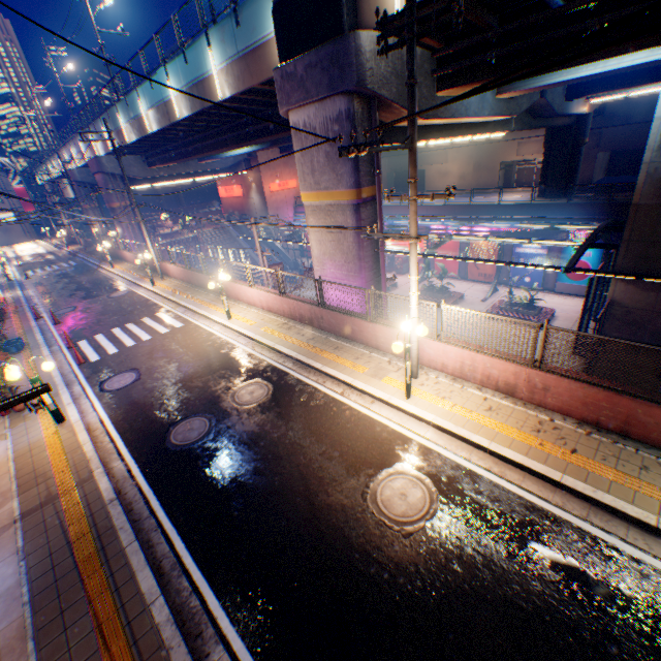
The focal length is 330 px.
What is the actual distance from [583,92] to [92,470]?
3194cm

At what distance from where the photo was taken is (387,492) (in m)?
6.91

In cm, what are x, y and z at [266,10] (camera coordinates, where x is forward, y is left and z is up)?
(1196, 230, 1157)

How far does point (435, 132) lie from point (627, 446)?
14.4 m

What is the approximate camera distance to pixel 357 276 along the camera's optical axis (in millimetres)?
13156

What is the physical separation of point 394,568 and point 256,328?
1068cm

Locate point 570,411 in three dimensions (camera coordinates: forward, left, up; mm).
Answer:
(7695, -5591, -1888)

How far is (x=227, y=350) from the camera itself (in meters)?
13.5

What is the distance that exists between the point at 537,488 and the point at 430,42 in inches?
527

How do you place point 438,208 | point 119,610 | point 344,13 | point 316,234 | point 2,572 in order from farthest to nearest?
1. point 438,208
2. point 316,234
3. point 344,13
4. point 2,572
5. point 119,610

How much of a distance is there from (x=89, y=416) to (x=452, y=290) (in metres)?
28.9

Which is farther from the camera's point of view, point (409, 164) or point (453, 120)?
point (453, 120)

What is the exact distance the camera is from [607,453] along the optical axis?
6828 millimetres

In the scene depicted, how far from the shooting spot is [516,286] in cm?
2969

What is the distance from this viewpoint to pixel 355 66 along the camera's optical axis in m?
9.73

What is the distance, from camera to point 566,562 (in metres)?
5.39

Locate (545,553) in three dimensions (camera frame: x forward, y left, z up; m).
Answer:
(5.54, -3.61, -3.73)

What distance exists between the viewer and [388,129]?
13.1 m

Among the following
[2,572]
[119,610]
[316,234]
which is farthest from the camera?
[316,234]

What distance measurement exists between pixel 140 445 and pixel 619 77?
31207mm

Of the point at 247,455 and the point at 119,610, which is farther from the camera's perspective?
the point at 247,455

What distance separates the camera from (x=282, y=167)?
144 feet
